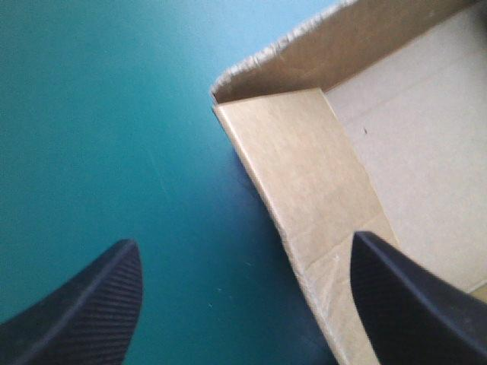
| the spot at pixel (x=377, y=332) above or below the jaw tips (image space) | below |
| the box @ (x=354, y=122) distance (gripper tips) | 19.9 centimeters |
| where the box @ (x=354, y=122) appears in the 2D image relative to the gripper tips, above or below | above |
